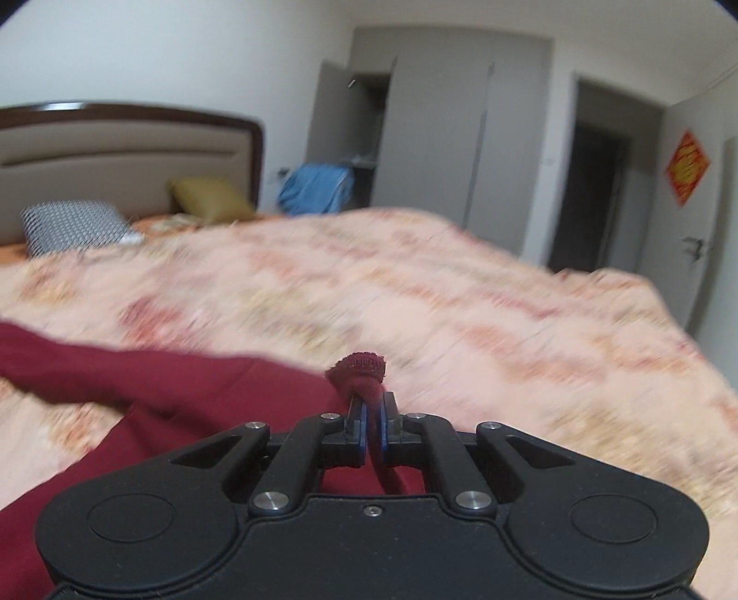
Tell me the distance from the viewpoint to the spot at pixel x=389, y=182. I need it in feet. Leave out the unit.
9.1
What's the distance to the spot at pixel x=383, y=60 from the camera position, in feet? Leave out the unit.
8.1
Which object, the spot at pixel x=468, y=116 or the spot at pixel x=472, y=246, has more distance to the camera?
spot at pixel x=468, y=116
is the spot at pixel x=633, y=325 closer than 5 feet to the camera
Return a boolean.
true
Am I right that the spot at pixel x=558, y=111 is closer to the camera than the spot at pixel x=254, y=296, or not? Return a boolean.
false
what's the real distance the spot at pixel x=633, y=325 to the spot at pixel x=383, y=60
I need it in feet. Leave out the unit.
9.8
